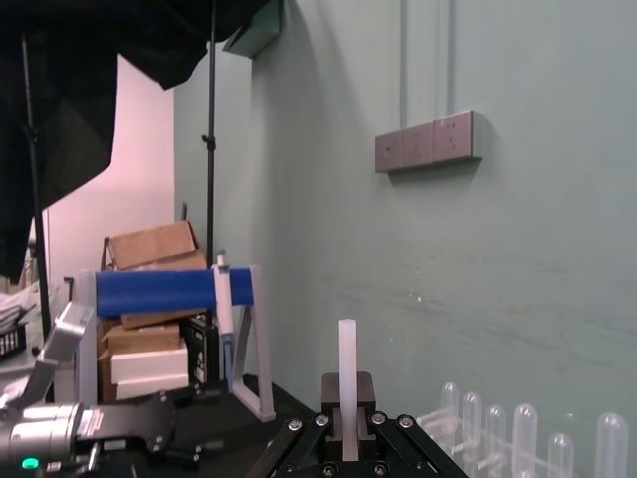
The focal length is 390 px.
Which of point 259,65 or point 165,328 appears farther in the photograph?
point 165,328

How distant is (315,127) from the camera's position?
1194mm

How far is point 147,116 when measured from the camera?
241.7 centimetres

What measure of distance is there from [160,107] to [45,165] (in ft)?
4.905

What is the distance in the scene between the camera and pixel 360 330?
103.2cm

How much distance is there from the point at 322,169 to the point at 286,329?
22.32 inches

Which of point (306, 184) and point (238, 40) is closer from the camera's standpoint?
point (306, 184)

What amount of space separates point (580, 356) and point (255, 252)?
1.167m

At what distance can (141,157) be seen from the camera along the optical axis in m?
2.416

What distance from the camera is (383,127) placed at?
0.952m

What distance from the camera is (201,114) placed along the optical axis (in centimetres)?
209.6

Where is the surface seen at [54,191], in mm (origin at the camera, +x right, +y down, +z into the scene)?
(-777, -156, 1126)

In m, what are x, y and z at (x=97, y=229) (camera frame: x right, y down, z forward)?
(-1.341, -0.094, 2.317)

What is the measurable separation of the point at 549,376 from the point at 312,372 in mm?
738

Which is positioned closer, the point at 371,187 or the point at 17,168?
the point at 371,187

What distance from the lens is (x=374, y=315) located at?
98.7cm

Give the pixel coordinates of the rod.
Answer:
(345, 358)

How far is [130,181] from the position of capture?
239.5 cm
